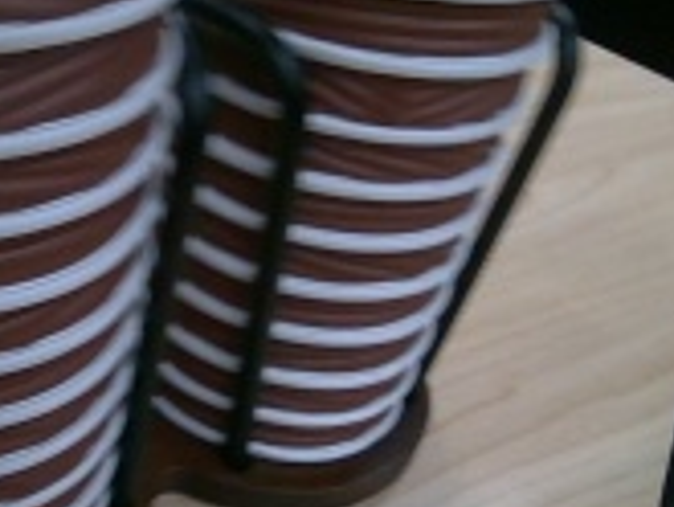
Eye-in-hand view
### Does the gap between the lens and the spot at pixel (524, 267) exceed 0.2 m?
yes

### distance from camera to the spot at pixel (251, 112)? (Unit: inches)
roughly 7.6 in

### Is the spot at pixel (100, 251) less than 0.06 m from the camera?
no

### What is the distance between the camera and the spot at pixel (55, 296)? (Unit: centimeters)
roughly 14.4 cm

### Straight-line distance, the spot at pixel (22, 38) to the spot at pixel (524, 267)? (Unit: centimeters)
roughly 29.6 cm

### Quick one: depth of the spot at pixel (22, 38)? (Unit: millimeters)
roughly 114 mm

